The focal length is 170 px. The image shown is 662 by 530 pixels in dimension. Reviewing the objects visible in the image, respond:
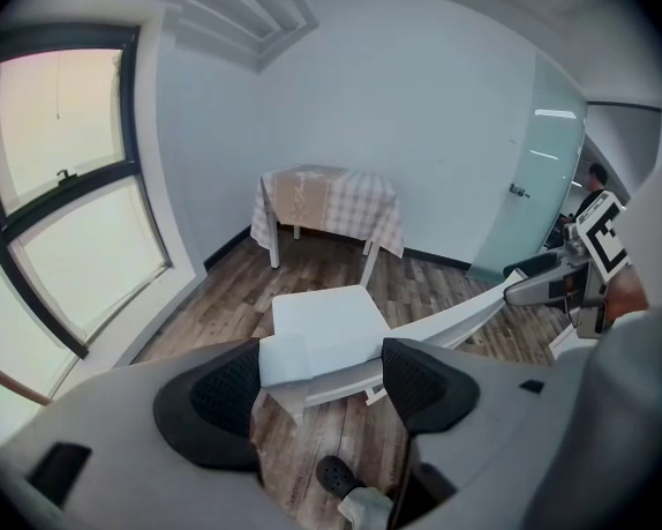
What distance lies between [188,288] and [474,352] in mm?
2070

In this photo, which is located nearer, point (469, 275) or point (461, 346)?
point (461, 346)

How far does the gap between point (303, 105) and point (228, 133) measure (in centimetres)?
64.5

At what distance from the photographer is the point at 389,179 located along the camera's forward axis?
1.350 metres

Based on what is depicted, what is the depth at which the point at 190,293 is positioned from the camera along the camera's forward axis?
1050 mm

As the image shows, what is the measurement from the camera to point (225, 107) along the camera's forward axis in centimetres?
86.1

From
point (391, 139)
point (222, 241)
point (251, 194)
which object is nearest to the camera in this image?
point (391, 139)

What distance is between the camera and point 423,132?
1061mm

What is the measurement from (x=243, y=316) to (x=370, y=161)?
59.29 inches

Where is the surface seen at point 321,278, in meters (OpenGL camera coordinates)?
(-0.077, -0.110, -1.371)

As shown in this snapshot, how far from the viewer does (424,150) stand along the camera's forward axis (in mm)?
1146

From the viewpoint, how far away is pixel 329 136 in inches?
48.19

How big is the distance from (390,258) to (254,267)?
4.267 feet

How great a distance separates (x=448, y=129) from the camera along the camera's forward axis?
3.287ft

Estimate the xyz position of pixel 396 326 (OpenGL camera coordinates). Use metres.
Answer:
(0.438, -0.414, -1.112)

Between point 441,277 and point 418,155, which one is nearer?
point 418,155

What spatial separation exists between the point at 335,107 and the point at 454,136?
99.0 centimetres

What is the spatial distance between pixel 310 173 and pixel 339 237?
0.902m

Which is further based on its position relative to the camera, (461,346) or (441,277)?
(441,277)

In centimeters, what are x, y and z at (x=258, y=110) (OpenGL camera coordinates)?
(-63.6, 137.3, -115.0)

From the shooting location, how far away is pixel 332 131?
1193 mm

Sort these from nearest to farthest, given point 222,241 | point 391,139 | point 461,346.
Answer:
point 461,346
point 391,139
point 222,241

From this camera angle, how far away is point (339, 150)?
4.197 ft
